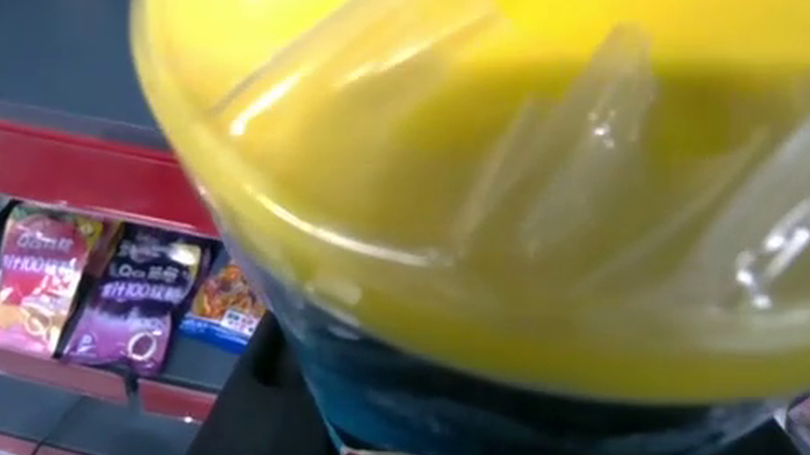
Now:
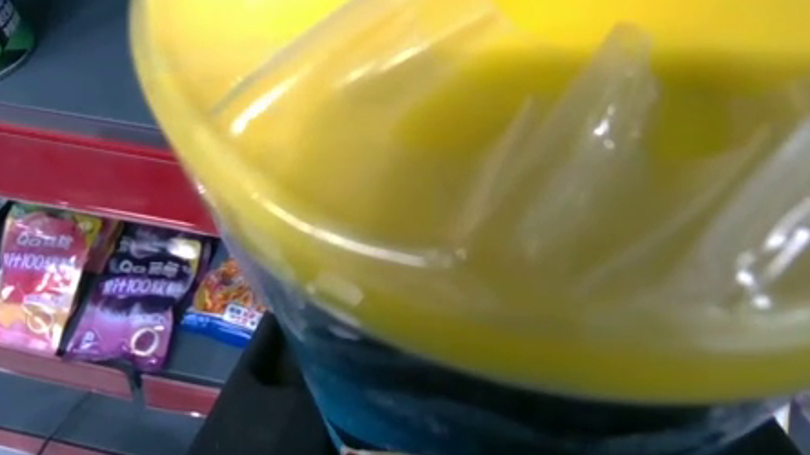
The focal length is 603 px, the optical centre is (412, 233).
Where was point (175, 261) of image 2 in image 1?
[175, 266]
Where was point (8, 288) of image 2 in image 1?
[6, 290]
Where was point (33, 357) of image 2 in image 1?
[29, 359]
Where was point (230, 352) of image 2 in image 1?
[226, 358]
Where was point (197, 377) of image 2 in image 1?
[193, 382]
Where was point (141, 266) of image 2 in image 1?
[140, 271]
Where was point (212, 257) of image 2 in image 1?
[211, 263]
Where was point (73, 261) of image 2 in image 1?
[73, 264]
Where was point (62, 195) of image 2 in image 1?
[64, 195]
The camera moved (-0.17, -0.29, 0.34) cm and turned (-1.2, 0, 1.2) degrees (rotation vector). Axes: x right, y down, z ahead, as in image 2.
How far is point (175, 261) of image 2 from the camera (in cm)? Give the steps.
Match in image 1: (175, 266)
Lens distortion: small
With the camera's turn undone = (175, 266) rotated by (1.2, 0, -1.2) degrees = (176, 258)
Parallax in y = 258 - 261 = -3 px, too small to triangulate
Depth ~ 69.6 cm
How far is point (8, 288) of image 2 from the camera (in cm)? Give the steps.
Match in image 1: (6, 290)
Lens distortion: small
With the camera's turn undone = (6, 290) rotated by (1.2, 0, -1.2) degrees = (8, 286)
Parallax in y = 286 - 288 = -2 px, too small to triangulate
Depth ~ 67.8 cm
